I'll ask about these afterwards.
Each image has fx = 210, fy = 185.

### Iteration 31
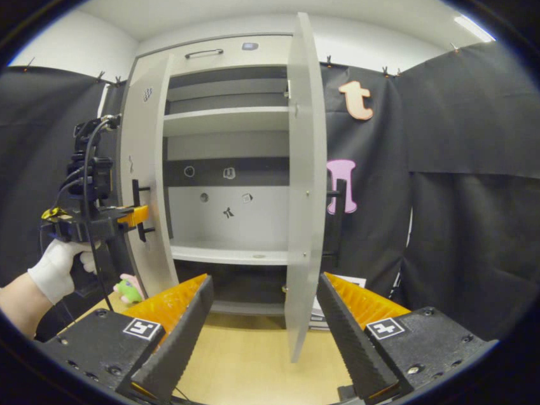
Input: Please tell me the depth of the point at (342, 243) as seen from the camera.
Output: The point at (342, 243) sits 105.5 centimetres from the camera.

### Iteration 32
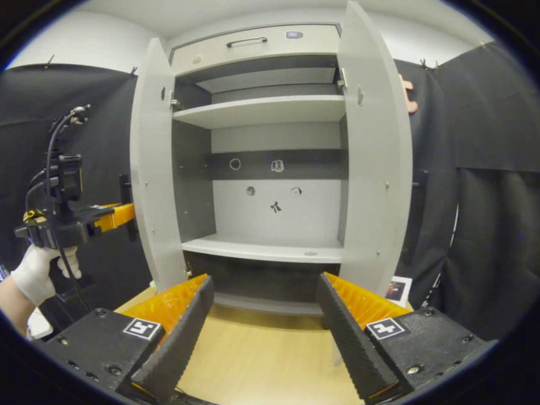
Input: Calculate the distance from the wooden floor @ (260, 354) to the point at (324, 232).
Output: Going straight from the wooden floor @ (260, 354) to the point at (324, 232) covers 56.5 centimetres.
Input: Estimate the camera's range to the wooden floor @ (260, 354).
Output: The wooden floor @ (260, 354) has a depth from the camera of 49.3 centimetres.
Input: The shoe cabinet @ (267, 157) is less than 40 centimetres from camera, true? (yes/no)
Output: No
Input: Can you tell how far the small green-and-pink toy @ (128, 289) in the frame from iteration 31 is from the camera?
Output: From where the picture was taken, the small green-and-pink toy @ (128, 289) in the frame from iteration 31 is about 64.2 centimetres away.

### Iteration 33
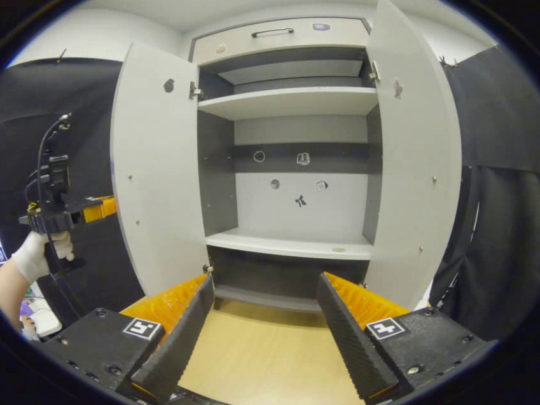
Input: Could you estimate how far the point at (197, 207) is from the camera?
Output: The distance from the camera to the point at (197, 207) is 55.5 centimetres.
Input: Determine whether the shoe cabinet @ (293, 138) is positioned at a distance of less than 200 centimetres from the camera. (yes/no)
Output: Yes
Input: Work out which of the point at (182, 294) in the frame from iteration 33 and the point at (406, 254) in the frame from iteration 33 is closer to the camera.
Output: Out of the point at (182, 294) in the frame from iteration 33 and the point at (406, 254) in the frame from iteration 33, closest to the camera is the point at (182, 294) in the frame from iteration 33.
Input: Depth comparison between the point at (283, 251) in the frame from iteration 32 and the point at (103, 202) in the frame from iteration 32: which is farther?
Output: In terms of distance to the camera, between the point at (283, 251) in the frame from iteration 32 and the point at (103, 202) in the frame from iteration 32 the larger belongs to the point at (103, 202) in the frame from iteration 32.

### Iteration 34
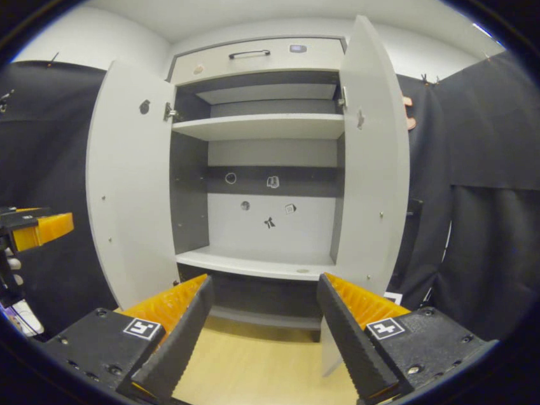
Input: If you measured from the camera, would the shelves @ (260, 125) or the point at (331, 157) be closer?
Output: Between the shelves @ (260, 125) and the point at (331, 157), the one more in the foreground is the shelves @ (260, 125).
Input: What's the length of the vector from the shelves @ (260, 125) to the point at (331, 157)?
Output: The distance separating the shelves @ (260, 125) and the point at (331, 157) is roughly 30.6 centimetres.
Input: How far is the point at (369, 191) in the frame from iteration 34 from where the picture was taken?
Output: Relative to the camera, the point at (369, 191) in the frame from iteration 34 sits at a depth of 27.7 centimetres.
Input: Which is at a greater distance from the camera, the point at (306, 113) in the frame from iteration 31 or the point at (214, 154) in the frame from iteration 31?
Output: Depth comparison of the point at (306, 113) in the frame from iteration 31 and the point at (214, 154) in the frame from iteration 31: the farther is the point at (214, 154) in the frame from iteration 31.
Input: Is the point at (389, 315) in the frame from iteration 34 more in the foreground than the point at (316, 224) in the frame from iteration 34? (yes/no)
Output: Yes
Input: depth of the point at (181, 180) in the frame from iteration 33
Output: The point at (181, 180) in the frame from iteration 33 is at a depth of 48.3 centimetres.
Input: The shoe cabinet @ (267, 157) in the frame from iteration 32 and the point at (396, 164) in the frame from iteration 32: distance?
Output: As the crow flies, the shoe cabinet @ (267, 157) in the frame from iteration 32 to the point at (396, 164) in the frame from iteration 32 is 60.6 centimetres.
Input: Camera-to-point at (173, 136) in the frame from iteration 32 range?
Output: The camera sees the point at (173, 136) in the frame from iteration 32 at a depth of 51.3 centimetres.
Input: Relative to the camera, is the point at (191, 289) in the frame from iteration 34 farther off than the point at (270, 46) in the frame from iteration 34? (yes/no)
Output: No
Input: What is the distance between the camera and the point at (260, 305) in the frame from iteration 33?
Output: The camera is separated from the point at (260, 305) in the frame from iteration 33 by 63.4 centimetres.
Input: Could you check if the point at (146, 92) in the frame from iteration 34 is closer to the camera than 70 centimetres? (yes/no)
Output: Yes
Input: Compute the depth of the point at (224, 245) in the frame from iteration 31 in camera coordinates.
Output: Along the camera's viewing axis, the point at (224, 245) in the frame from iteration 31 is 74.9 centimetres out.
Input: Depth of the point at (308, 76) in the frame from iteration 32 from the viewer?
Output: The point at (308, 76) in the frame from iteration 32 appears at a camera distance of 55.6 centimetres.
